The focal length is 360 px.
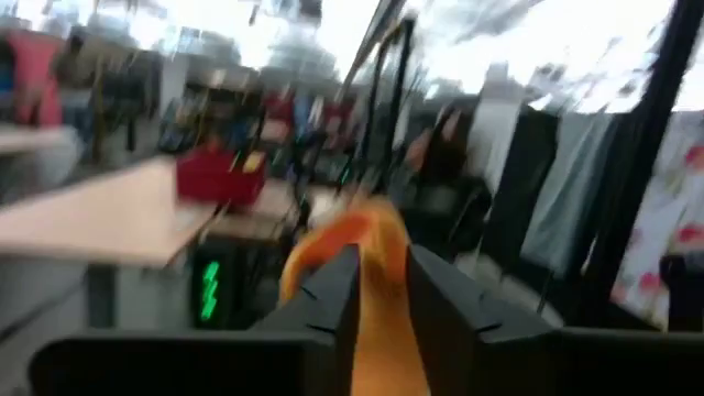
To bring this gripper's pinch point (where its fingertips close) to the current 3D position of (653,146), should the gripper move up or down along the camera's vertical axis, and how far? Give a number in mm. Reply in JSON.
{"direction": "up", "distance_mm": 99}

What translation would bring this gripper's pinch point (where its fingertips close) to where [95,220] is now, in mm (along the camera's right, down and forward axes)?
(-1065, 60, 1326)

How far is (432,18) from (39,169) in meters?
4.639

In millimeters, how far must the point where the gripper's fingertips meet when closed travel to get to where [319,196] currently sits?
2208

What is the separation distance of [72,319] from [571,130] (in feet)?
13.504

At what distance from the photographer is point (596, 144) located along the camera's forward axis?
2883mm

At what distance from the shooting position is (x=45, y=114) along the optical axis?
4173 millimetres

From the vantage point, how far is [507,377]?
5.0 centimetres

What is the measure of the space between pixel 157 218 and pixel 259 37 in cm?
396.9

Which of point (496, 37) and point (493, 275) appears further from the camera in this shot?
point (496, 37)

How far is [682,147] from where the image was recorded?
2.041m

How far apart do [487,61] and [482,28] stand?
42.5 cm

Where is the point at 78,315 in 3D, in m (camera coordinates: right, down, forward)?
(-1.677, 0.694, 2.143)

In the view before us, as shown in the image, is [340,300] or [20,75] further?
[20,75]

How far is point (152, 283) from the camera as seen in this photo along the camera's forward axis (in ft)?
8.436

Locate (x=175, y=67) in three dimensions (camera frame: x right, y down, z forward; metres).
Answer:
(-2.455, -1.830, 4.851)

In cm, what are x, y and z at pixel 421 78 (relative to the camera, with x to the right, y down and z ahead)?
(92.5, -167.9, 488.1)

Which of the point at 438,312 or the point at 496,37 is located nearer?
the point at 438,312

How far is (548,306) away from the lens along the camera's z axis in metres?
3.237

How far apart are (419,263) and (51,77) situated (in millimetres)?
5679

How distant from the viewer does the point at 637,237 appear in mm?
2254

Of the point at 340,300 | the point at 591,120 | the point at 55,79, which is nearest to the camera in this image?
the point at 340,300

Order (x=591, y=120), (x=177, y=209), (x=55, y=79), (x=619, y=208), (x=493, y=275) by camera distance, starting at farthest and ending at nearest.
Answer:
(x=55, y=79) > (x=493, y=275) > (x=591, y=120) > (x=177, y=209) > (x=619, y=208)

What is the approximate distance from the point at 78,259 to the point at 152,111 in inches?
176.46

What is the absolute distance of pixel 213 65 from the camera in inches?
191.65

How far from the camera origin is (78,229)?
4.365 feet

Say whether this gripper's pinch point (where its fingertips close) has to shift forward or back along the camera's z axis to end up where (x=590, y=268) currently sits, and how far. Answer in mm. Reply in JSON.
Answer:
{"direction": "forward", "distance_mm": 478}
